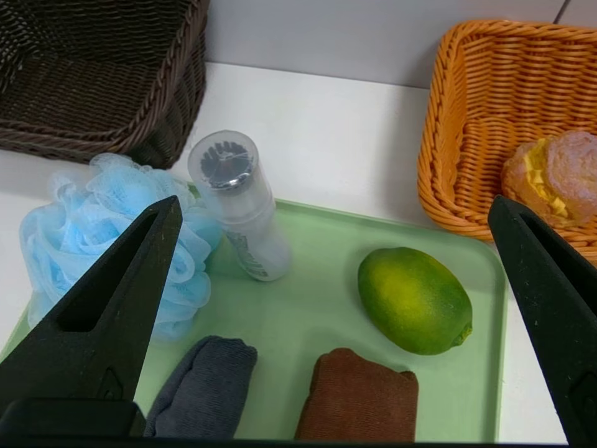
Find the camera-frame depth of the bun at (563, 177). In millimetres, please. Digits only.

284

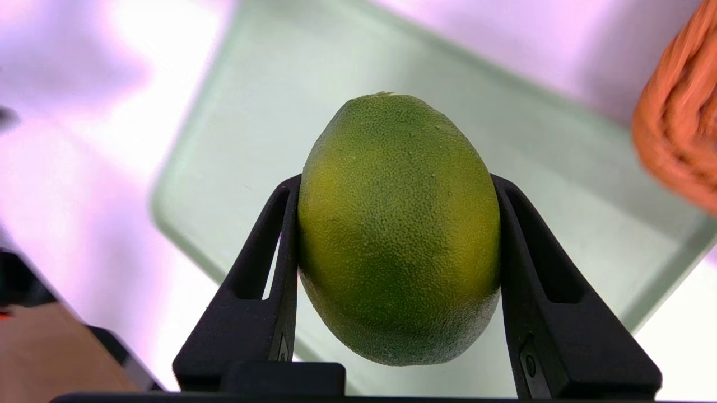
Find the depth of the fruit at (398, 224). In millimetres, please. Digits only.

96

